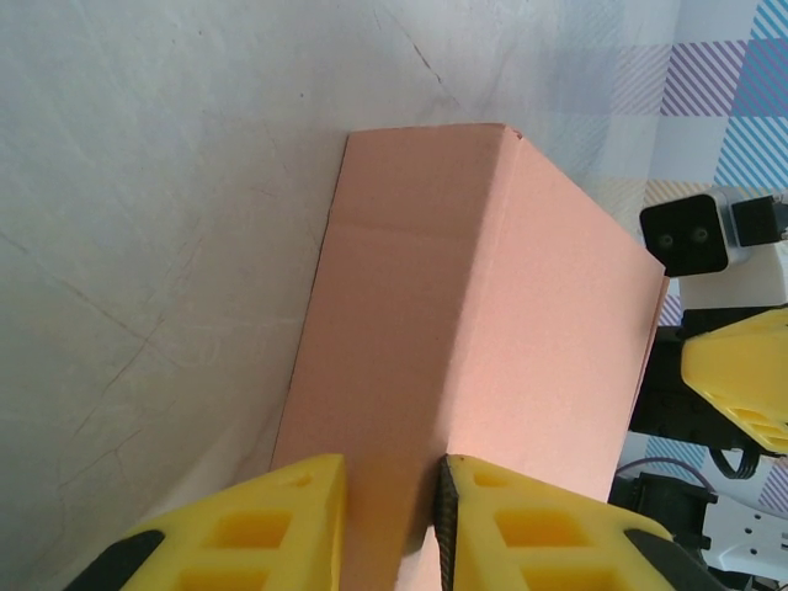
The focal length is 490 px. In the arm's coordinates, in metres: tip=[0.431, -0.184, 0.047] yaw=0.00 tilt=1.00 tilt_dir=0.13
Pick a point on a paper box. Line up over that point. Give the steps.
Paper box: pixel (493, 308)
Spot straight below the gripper: (391, 480)
Offset right in the picture ~ 0.023 m
Offset up in the picture ~ 0.030 m
Picture right, in the arm's axes = (cos(yaw), sin(yaw)) = (cos(0.00), sin(0.00)) = (1.000, 0.000)
Picture up, in the arm's axes = (-sin(yaw), cos(yaw)) = (0.000, 1.000)
Move = offset right * picture right + offset up * picture up = 0.023 * (1.000, 0.000) + 0.030 * (0.000, 1.000) = (0.023, 0.030) m
Goal = tip + move = (0.431, -0.184) + (0.023, 0.030) = (0.454, -0.154) m
Distance to move = sqrt(0.023**2 + 0.030**2) = 0.038 m
Lined up before moving (within 0.02 m)? 0.038 >= 0.02, so no
